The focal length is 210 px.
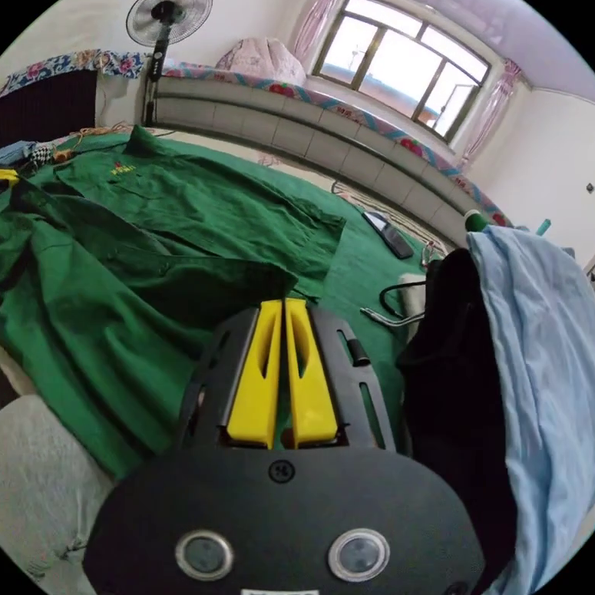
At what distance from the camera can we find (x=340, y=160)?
4.080 ft

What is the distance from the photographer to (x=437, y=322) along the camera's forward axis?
0.808 feet

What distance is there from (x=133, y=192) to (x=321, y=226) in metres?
0.473

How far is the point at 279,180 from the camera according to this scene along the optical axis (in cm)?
62.2

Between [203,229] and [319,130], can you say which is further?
[319,130]

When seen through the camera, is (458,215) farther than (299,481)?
Yes

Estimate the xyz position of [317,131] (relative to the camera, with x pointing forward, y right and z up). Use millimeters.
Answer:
(1141, 138, 1058)

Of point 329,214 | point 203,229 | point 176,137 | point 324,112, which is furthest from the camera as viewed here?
point 324,112

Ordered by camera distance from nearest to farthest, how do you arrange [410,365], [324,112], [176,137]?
1. [410,365]
2. [176,137]
3. [324,112]

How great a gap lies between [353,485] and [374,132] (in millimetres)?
1545

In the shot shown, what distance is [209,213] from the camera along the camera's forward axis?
41.7cm

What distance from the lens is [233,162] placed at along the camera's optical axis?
61.8cm

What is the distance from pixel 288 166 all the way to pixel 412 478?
97.4cm

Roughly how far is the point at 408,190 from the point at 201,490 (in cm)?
164.5

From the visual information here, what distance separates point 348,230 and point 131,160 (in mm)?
697

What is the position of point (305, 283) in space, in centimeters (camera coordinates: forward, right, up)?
(36.8, 1.3, 2.4)

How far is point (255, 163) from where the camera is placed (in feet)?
2.184

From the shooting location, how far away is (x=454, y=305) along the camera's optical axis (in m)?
0.234

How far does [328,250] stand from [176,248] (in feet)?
1.008

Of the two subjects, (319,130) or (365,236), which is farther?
(319,130)

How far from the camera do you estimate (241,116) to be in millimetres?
1133

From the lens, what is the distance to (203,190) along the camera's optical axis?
0.466 metres

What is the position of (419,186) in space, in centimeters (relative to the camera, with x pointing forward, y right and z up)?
(121.5, 82.8, 74.7)
